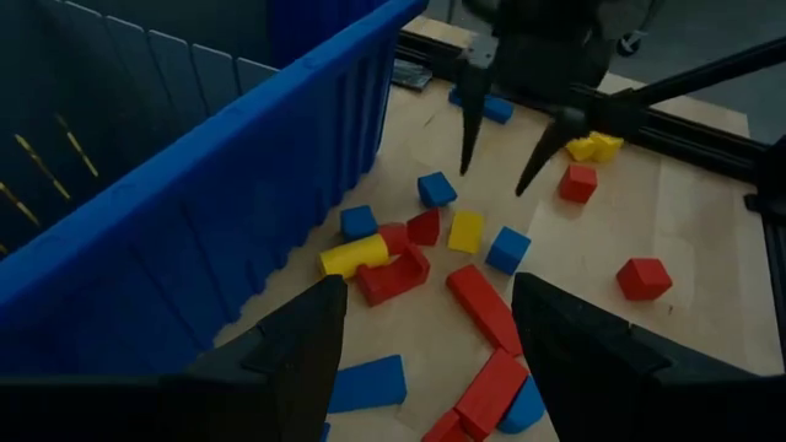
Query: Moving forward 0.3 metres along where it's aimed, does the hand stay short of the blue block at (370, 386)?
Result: no
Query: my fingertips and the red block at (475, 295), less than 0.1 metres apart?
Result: no
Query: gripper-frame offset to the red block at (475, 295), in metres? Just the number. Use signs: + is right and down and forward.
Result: 0.062, 0.128, 0.220
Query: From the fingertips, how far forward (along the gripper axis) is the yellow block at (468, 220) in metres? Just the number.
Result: 0.297
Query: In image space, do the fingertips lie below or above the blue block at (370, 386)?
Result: above
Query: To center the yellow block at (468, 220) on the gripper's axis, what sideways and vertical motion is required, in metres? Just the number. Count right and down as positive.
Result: 0.065, 0.083
